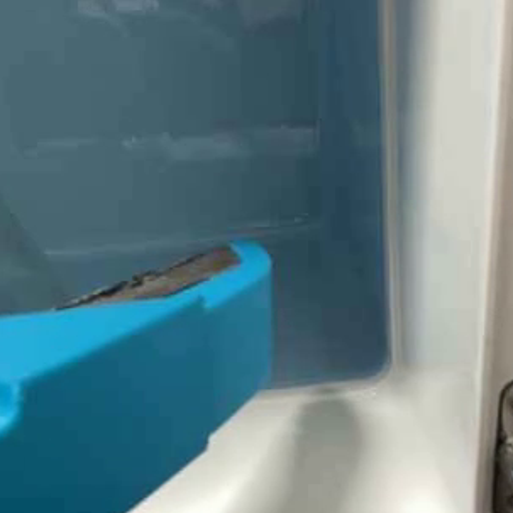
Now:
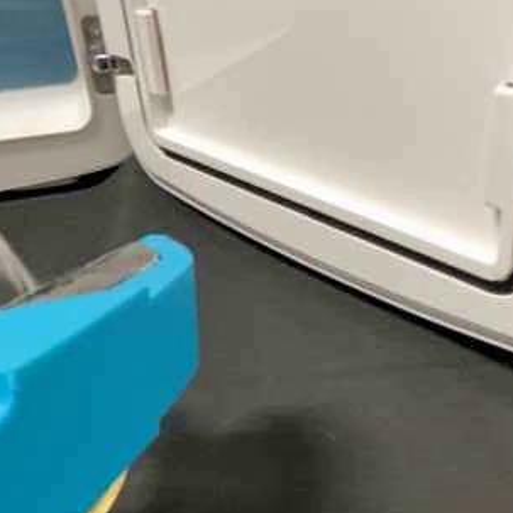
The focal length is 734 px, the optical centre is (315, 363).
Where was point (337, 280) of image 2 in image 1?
out of view
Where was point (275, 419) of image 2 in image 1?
out of view
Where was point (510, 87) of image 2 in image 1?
out of view
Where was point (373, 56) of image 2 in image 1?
out of view
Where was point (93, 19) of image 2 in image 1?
out of view
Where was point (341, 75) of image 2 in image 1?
out of view
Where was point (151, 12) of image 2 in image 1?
out of view
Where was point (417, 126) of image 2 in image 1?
out of view
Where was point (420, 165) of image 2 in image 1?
out of view
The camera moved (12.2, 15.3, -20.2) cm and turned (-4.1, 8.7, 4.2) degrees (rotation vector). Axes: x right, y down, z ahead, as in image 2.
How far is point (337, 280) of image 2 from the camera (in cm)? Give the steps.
Match in image 1: out of view, so can't triangulate
Depth: about 27.4 cm
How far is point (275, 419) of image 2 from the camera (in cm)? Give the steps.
Match in image 1: out of view, so can't triangulate
Depth: about 22.5 cm
